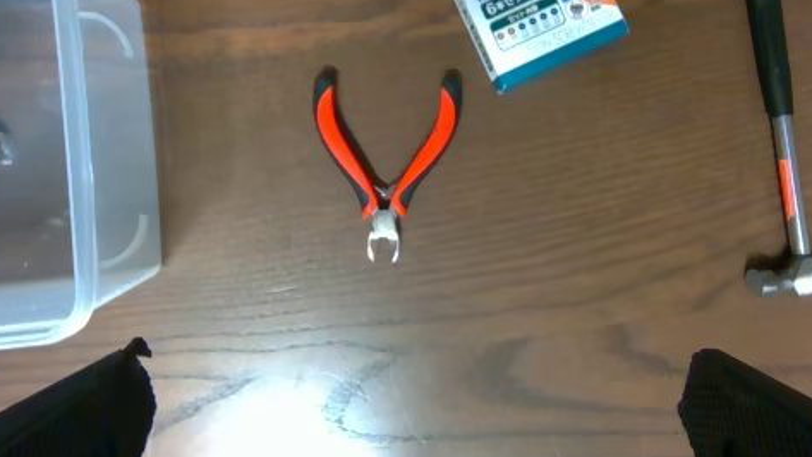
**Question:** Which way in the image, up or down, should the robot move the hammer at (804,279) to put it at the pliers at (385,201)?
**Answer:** up

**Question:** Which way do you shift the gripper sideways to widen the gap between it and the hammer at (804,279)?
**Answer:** left

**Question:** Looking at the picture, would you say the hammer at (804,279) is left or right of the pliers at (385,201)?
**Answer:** right

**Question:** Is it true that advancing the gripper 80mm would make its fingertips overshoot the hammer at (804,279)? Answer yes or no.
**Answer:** no

